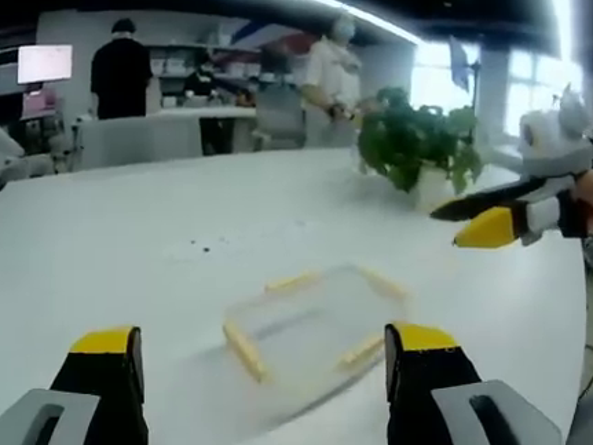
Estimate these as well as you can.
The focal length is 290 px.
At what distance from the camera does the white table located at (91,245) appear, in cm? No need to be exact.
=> 41 cm
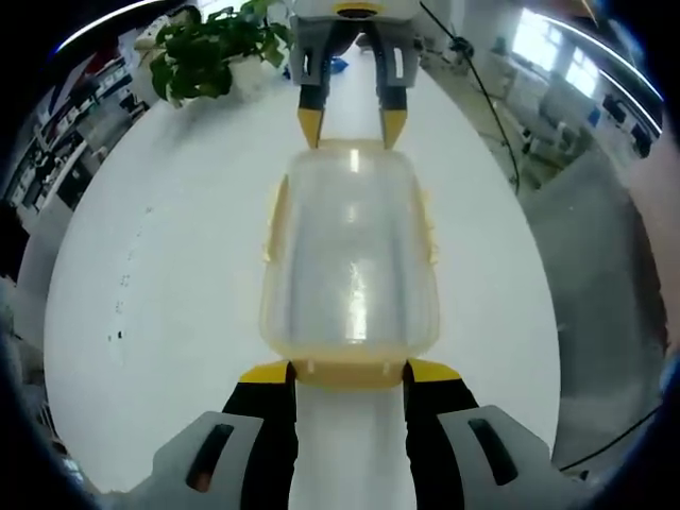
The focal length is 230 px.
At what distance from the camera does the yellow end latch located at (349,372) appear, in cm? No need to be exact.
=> 11 cm
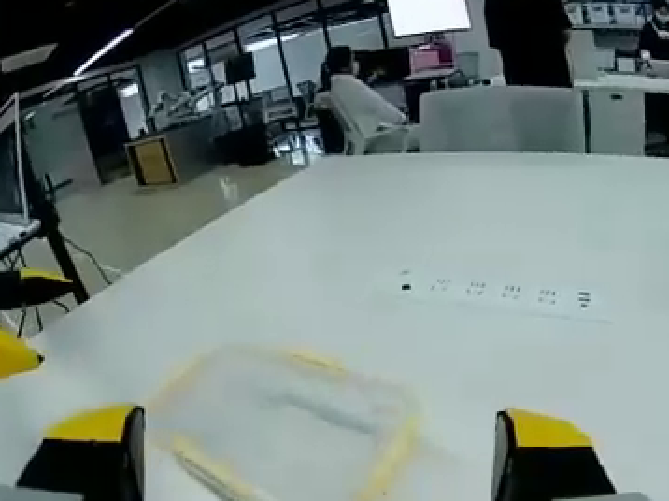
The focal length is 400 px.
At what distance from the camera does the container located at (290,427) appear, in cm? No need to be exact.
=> 31 cm
